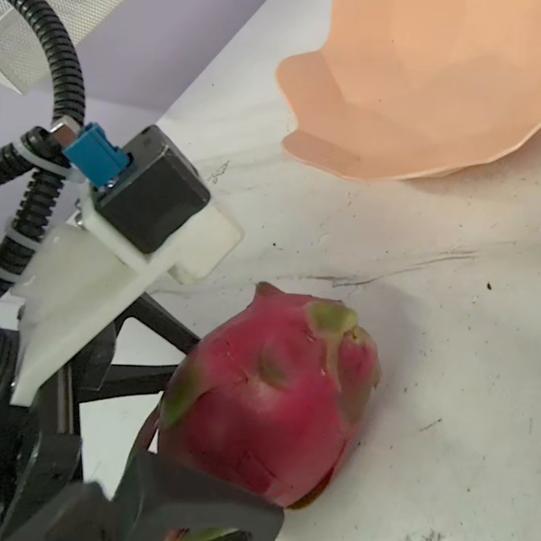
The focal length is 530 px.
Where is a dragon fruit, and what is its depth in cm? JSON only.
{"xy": [267, 393], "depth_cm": 21.5}
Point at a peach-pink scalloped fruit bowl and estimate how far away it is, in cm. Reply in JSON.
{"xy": [462, 48], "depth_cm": 42.9}
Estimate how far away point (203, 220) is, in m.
0.20
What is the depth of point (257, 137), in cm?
50.5
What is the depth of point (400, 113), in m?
0.41
